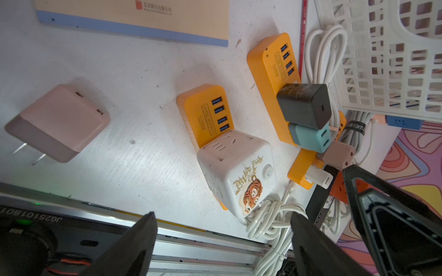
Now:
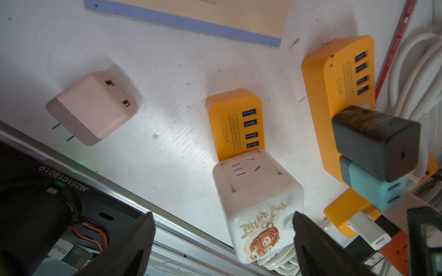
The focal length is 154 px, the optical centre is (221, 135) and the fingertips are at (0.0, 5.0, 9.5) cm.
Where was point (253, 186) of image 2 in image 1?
[235, 152]
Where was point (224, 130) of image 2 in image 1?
[199, 119]
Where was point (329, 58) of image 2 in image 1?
[265, 50]
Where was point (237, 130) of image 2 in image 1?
[210, 117]
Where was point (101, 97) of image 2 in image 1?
[75, 106]
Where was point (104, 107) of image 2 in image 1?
[80, 116]
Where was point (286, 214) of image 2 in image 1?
[263, 166]
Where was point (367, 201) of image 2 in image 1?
[313, 155]
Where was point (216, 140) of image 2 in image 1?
[194, 129]
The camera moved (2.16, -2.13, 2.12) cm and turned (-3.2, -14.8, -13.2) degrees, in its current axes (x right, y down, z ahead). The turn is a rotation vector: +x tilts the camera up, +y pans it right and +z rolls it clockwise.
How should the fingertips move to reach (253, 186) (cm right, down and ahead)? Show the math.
Match in image 1: (235, 152)
Lens distortion: small
Without the rotation = (235, 152) rotated by (3.2, 14.8, 13.2) degrees = (273, 152)
Shift in y = 152 - 186 = -34 px
Pixels from centre = 152 - 135 = 17 px
Depth = (focal length × move down - pixels from centre × move ahead) / shift = (154 × (-2.13) - 17 × 2.12) / (-34) = (-328.02 - 36.04) / (-34) = -364.06 / (-34) = 10.7 cm
Right of the camera ≈ 2.2 cm
Down from the camera ≈ 3.3 cm
Offset = (right, down, depth) - fingertips = (2.2, 3.3, 10.7) - (0.0, 5.0, 9.5) = (2.2, -1.7, 1.2) cm
Between the fingers? no
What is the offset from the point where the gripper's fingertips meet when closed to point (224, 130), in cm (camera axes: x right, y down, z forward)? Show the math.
Match in image 1: (199, 119)
Lens distortion: small
Without the rotation = (199, 119) rotated by (3.2, 14.8, 13.2) degrees = (244, 110)
Shift in x = 244 - 224 = 20 px
Pixels from centre = 244 - 221 = 23 px
Depth = (focal length × move right - pixels from centre × move ahead) / shift = (154 × 2.16 - 23 × 2.12) / 20 = (332.64 - 48.76) / 20 = 283.88 / 20 = 14.2 cm
Right of the camera = (x - centre x) × depth / focal length = (224 - 221) × 14.2 / 154 = 0.3 cm
Down from the camera = (y - centre y) × depth / focal length = (130 - 135) × 14.2 / 154 = -0.5 cm
Offset = (right, down, depth) - fingertips = (0.3, -0.5, 14.2) - (0.0, 5.0, 9.5) = (0.3, -5.5, 4.7) cm
Between the fingers? no
